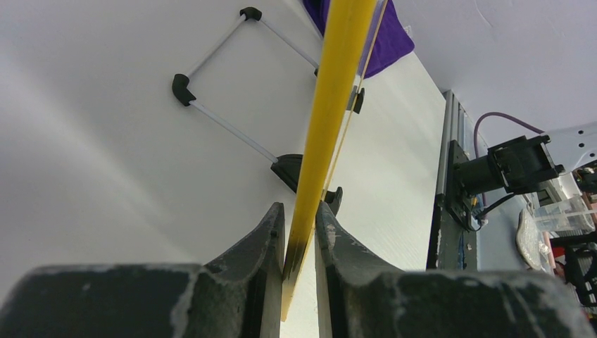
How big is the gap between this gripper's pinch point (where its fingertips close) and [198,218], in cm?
9.6

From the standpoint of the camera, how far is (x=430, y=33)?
0.702 m

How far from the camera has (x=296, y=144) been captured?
1.007 feet

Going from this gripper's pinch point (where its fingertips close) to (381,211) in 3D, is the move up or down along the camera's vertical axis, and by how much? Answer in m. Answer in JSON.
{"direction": "down", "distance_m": 0.032}

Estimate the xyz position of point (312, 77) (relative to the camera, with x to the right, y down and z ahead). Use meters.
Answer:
(0.011, -0.112, 0.368)

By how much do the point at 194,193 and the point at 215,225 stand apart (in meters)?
0.027

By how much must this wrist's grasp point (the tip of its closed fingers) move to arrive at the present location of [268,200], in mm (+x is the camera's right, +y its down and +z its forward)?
(-28, 7, 110)

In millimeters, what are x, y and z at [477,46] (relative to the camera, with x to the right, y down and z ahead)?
(397, -280, 687)

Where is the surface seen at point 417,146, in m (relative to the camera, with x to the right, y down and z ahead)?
(0.190, -0.039, 0.508)

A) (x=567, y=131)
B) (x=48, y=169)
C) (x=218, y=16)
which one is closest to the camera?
(x=48, y=169)

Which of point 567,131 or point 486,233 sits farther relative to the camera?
point 486,233

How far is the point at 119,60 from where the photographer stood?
21.1cm

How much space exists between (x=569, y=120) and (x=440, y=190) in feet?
1.573

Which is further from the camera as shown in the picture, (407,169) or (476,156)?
(476,156)

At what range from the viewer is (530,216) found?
0.756 metres

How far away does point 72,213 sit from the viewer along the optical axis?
6.45 inches

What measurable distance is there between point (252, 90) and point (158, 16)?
0.096 m

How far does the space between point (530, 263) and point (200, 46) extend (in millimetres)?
794

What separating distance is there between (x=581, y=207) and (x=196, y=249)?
0.992 metres

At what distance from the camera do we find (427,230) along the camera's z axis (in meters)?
0.432

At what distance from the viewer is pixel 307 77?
1.178 ft

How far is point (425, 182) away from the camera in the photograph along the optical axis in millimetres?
483

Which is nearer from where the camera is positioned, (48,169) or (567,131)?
(48,169)

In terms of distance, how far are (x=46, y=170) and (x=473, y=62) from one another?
0.809 meters

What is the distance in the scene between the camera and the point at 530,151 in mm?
459

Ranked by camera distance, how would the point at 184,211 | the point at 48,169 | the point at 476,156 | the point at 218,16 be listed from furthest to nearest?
the point at 476,156, the point at 218,16, the point at 184,211, the point at 48,169

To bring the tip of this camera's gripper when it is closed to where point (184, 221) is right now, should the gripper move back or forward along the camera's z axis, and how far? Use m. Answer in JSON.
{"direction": "forward", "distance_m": 0.055}
